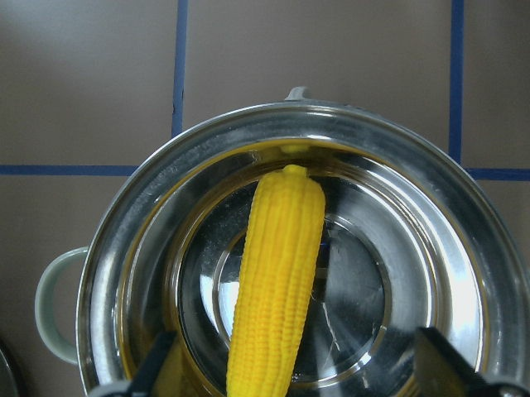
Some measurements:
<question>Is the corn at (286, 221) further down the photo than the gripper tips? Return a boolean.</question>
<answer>false</answer>
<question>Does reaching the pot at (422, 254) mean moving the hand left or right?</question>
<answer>right</answer>
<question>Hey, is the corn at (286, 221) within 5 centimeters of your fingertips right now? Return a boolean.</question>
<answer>false</answer>
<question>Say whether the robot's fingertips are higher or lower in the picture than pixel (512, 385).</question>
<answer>higher</answer>
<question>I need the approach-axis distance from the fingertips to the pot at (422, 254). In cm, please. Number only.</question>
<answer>9.7</answer>
